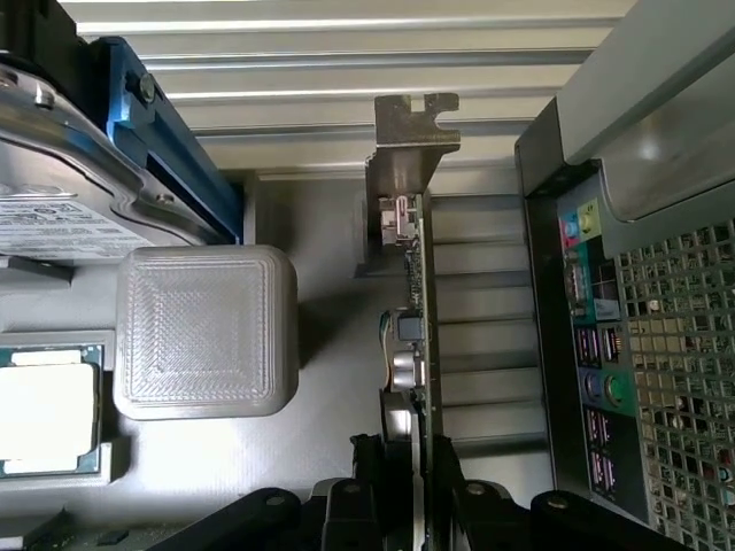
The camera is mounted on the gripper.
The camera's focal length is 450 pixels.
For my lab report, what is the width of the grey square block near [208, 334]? It's about 0.029 m across.
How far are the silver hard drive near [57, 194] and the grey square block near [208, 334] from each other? approx 0.071 m
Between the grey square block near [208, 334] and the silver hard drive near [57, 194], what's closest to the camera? I'd say the grey square block.
